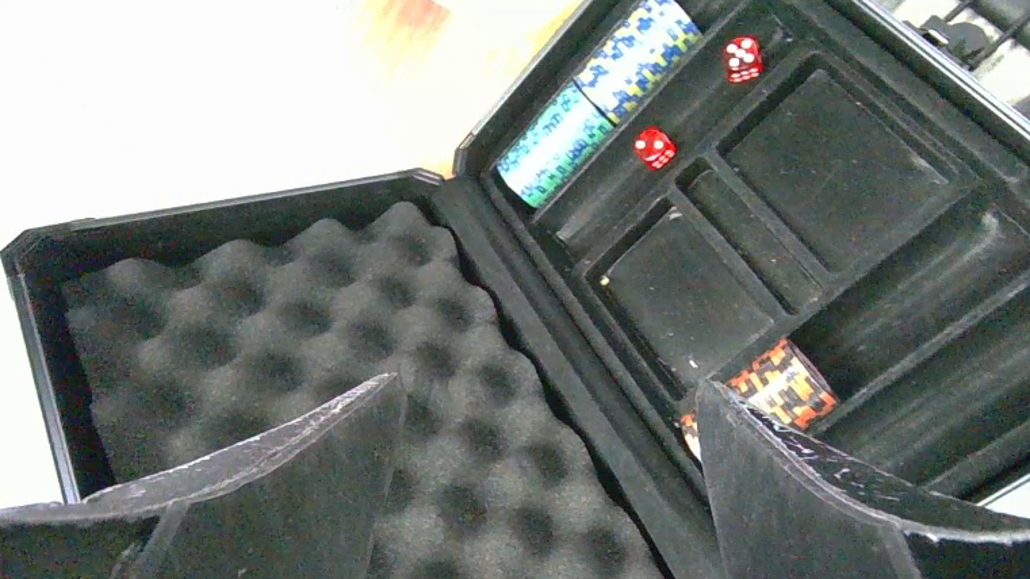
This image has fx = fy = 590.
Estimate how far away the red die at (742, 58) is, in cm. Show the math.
Actual span ≈ 2.2 cm
Endpoints: (739, 37), (746, 79)
Span in the image = √((746 - 739)² + (79 - 37)²) = 43 px
Depth = focal length · actual span / span in the image = 590 · 2.2 / 43 = 30.2 cm
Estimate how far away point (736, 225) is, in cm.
32.2
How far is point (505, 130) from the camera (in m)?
0.37
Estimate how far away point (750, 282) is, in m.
0.31
